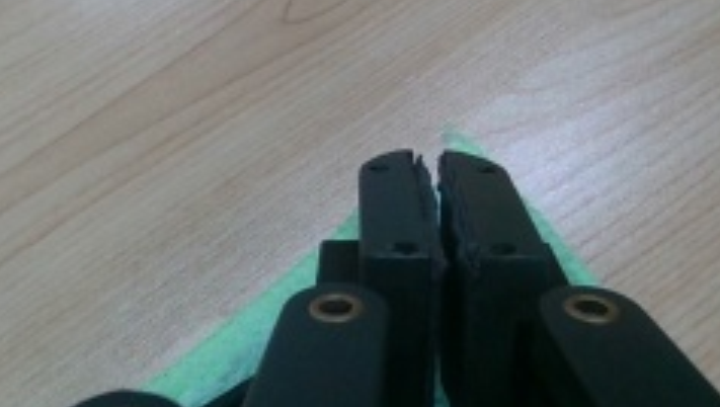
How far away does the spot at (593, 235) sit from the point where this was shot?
140 millimetres
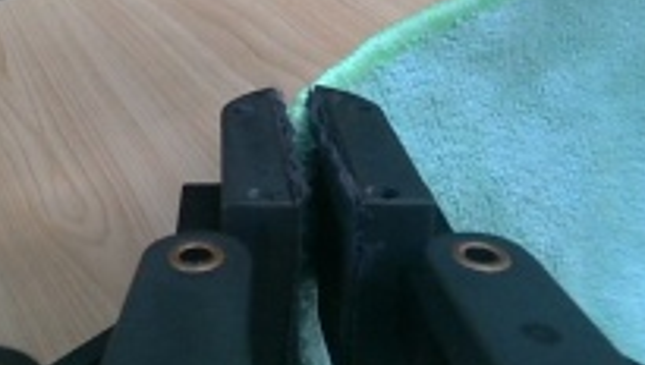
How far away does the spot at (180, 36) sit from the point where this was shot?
331 millimetres
